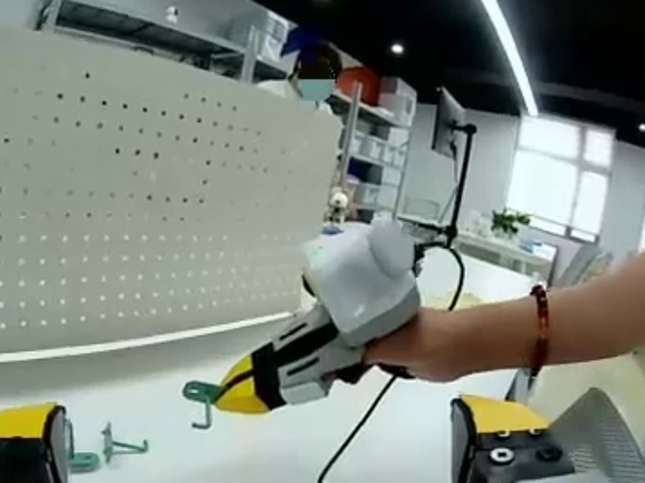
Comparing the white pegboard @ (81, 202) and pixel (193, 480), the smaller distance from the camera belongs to pixel (193, 480).
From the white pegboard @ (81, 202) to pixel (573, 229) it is 629 cm.
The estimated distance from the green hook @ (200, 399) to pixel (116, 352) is 22 cm.
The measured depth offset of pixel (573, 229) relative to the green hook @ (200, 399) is 473 cm.
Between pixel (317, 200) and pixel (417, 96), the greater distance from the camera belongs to pixel (417, 96).
